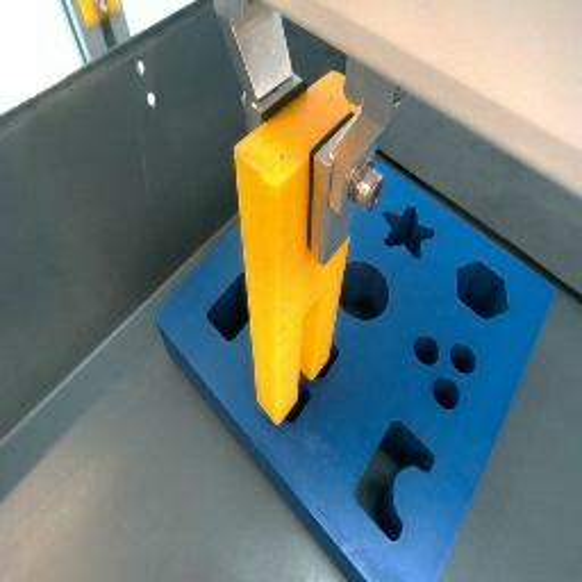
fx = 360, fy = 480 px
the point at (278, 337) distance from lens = 16.3 cm.
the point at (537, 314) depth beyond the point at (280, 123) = 15.3 cm.
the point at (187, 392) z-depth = 29.7 cm.
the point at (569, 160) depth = 6.0 cm.
